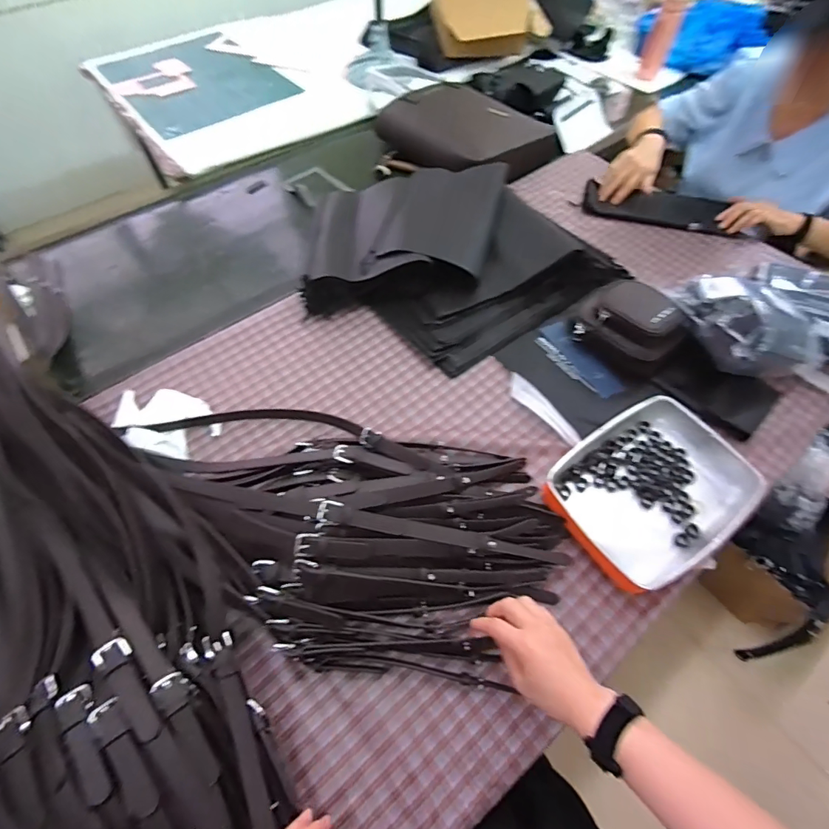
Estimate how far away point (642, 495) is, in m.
0.61
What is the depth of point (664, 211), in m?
0.96
